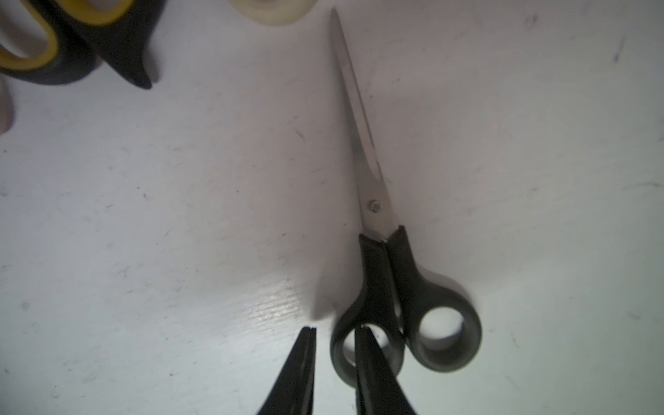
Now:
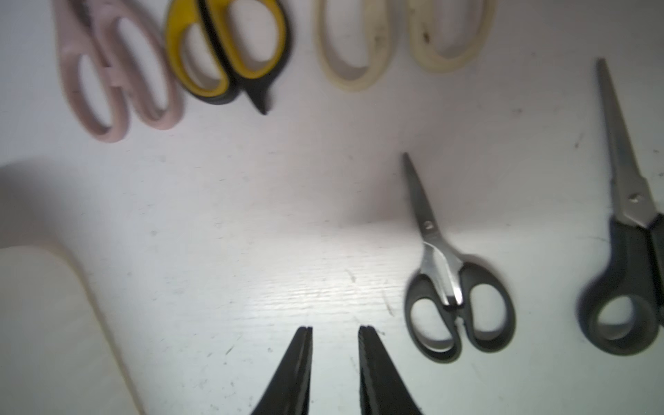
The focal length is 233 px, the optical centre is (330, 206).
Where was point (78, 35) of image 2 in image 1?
out of view
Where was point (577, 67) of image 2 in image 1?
out of view
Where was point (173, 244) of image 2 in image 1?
[59, 316]
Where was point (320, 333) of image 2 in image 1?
hidden
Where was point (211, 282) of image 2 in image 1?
[133, 355]
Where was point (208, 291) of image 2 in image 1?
[133, 368]
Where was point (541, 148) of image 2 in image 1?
[568, 69]
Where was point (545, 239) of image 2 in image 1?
[584, 197]
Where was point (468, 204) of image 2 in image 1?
[478, 169]
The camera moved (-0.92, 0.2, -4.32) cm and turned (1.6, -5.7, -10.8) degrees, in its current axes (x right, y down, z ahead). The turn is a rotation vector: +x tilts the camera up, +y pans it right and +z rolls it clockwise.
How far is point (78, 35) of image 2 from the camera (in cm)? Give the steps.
Match in image 1: out of view, so can't triangulate
Depth by eye ~ 13.8 cm
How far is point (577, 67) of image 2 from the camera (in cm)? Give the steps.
Match in image 1: out of view, so can't triangulate
Depth by eye ~ 10.5 cm
